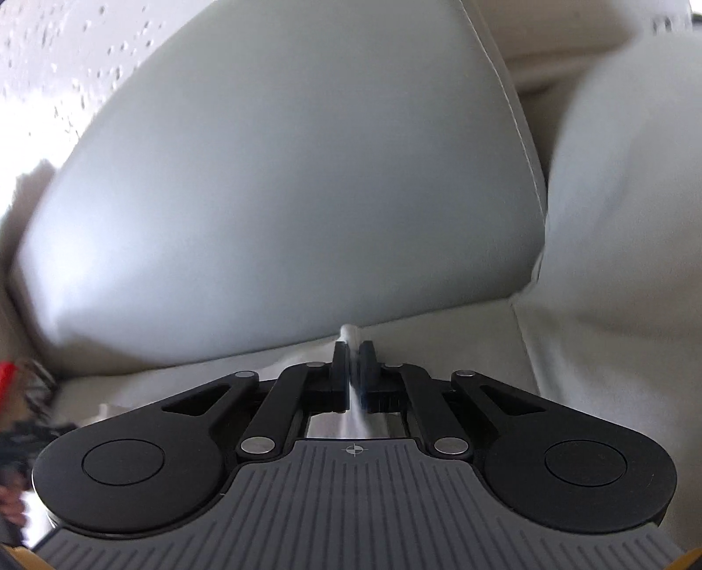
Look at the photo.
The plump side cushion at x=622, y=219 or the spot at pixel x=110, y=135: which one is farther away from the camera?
spot at pixel x=110, y=135
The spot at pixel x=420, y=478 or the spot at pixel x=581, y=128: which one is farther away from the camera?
spot at pixel x=581, y=128
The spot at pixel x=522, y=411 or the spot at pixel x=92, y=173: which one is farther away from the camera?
spot at pixel x=92, y=173
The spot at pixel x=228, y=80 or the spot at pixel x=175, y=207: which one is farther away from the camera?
spot at pixel x=175, y=207
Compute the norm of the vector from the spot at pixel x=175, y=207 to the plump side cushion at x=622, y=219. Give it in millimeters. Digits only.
239
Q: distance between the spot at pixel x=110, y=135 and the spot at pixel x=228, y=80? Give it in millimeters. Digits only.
128
